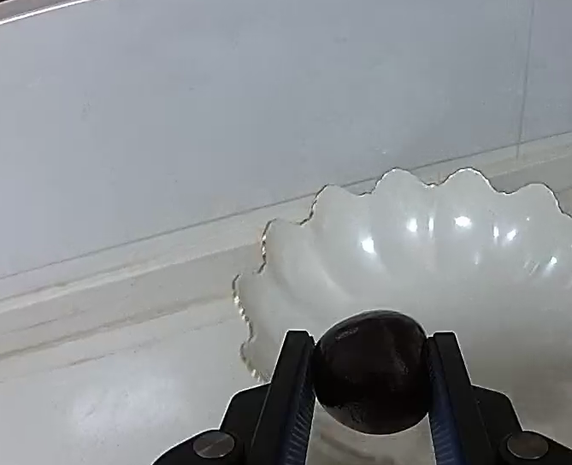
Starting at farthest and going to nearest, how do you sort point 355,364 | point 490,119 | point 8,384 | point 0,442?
point 490,119 > point 8,384 > point 0,442 > point 355,364

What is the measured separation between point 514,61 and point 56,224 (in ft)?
1.335

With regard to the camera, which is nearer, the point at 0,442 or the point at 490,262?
the point at 0,442

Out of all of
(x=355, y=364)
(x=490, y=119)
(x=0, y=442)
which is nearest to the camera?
(x=355, y=364)

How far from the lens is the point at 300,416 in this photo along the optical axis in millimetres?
93

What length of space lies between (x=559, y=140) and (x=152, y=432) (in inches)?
18.49

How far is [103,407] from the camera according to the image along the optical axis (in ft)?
1.138

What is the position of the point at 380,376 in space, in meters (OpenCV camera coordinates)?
(0.019, 0.031, 0.108)

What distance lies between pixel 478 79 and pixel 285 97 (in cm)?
17.5

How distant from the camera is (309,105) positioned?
388 mm

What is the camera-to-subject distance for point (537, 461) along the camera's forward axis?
0.219 ft

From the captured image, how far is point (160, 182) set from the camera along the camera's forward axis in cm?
38.2

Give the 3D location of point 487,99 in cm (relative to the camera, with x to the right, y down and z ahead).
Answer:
(17.8, -11.9, 43.6)

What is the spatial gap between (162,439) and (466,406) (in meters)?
0.282

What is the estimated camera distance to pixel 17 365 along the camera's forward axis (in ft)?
1.256

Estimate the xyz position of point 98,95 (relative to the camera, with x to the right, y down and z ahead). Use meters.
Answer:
(-0.129, -0.090, 0.333)

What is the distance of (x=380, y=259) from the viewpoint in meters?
0.417

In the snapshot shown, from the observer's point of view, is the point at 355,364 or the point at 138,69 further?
the point at 138,69

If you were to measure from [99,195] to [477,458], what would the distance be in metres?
0.349

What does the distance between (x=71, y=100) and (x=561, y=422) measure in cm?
37.7

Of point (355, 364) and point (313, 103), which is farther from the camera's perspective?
point (313, 103)

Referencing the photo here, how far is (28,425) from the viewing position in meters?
0.334

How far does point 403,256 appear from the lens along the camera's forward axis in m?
0.418
